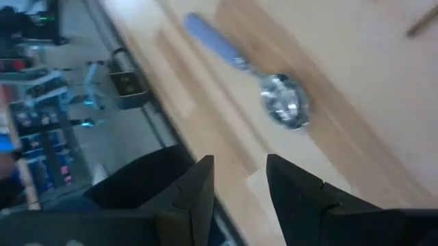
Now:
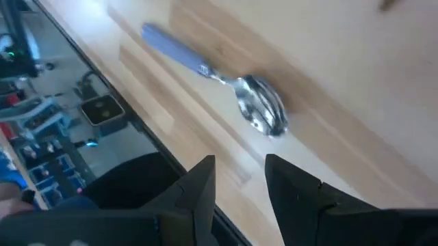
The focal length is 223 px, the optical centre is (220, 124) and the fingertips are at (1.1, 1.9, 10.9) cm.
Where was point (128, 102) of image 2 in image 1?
[151, 83]
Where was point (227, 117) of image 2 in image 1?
[248, 109]
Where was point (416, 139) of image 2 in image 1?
[417, 149]
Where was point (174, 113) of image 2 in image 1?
[196, 99]
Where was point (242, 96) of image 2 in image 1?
[270, 90]
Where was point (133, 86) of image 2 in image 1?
[161, 69]
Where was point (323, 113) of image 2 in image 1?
[337, 114]
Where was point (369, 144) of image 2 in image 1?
[374, 148]
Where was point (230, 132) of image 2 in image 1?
[248, 123]
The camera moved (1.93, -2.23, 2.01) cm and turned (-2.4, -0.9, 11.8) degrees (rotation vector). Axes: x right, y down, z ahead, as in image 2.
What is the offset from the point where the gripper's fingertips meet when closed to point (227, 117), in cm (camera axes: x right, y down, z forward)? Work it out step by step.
In image 1: (248, 109)
Lens distortion: small
Without the rotation = (248, 109) rotated by (2.4, 0.9, -11.8) degrees = (247, 94)
Disparity in y = 94 - 117 = -23 px
Pixels from centre = 94 - 124 = -30 px
Depth = (focal length * move down - pixels from centre * move ahead) / disparity = (223 * (-2.23) - (-30) * 2.01) / (-23) = (-497.29 - (-60.3)) / (-23) = -436.99 / (-23) = 19.0 cm
Right of the camera = (x - centre x) * depth / focal length = (227 - 220) * 19.0 / 223 = 0.6 cm
Down from the camera = (y - centre y) * depth / focal length = (117 - 124) * 19.0 / 223 = -0.6 cm
Offset = (right, down, depth) - fingertips = (0.6, -0.6, 19.0) - (1.1, 1.9, 10.9) = (-0.5, -2.5, 8.1) cm
Between the fingers? no
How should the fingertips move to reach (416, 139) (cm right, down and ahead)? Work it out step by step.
In image 1: (417, 149)
Lens distortion: small
Without the rotation = (417, 149) rotated by (2.4, 0.9, -11.8) degrees = (423, 98)
Disparity in y = 98 - 139 = -41 px
Pixels from centre = 98 - 124 = -26 px
Depth = (focal length * move down - pixels from centre * move ahead) / disparity = (223 * (-2.23) - (-26) * 2.01) / (-41) = (-497.29 - (-52.26)) / (-41) = -445.03 / (-41) = 10.9 cm
Right of the camera = (x - centre x) * depth / focal length = (416 - 220) * 10.9 / 223 = 9.6 cm
Down from the camera = (y - centre y) * depth / focal length = (139 - 124) * 10.9 / 223 = 0.7 cm
Offset = (right, down, depth) - fingertips = (9.6, 0.7, 10.9) - (1.1, 1.9, 10.9) = (8.5, -1.2, 0.0) cm
Between the fingers? no
